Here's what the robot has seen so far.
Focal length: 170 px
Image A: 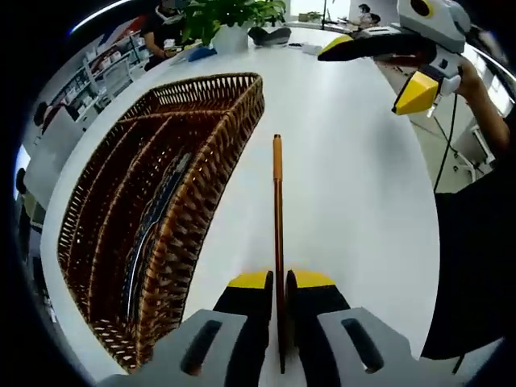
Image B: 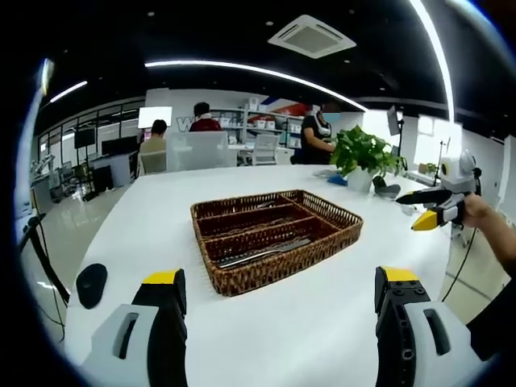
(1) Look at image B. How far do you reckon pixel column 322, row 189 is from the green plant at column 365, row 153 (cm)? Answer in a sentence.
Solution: Pixel column 322, row 189 and the green plant at column 365, row 153 are 25.5 centimetres apart.
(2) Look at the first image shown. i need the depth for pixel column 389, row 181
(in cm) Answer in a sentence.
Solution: The z-distance from the camera to pixel column 389, row 181 is 15.6 centimetres.
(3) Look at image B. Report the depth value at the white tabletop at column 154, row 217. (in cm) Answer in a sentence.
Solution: The picture puts the white tabletop at column 154, row 217 at a depth of 39.6 centimetres.
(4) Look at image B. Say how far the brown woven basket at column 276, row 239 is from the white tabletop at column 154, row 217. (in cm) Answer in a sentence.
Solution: The distance separating the brown woven basket at column 276, row 239 and the white tabletop at column 154, row 217 is roughly 35.2 centimetres.
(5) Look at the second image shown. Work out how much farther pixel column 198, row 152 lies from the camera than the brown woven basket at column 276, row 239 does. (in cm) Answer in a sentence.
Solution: Measured from the camera, pixel column 198, row 152 sits behind the brown woven basket at column 276, row 239 by 70.1 centimetres.
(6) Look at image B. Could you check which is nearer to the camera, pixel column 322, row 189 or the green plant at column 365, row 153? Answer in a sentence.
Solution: Measured from the camera, the closer of pixel column 322, row 189 and the green plant at column 365, row 153 is the green plant at column 365, row 153.
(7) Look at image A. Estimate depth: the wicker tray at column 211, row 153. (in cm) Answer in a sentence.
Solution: From where the picture was taken, the wicker tray at column 211, row 153 is about 12.3 centimetres away.
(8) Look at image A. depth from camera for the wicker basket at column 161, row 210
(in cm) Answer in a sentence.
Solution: The wicker basket at column 161, row 210 lies at roughly 14.4 centimetres from the camera.
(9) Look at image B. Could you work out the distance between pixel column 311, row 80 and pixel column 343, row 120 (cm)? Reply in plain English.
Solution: Straight-line distance, pixel column 311, row 80 to pixel column 343, row 120: 241.3 centimetres.
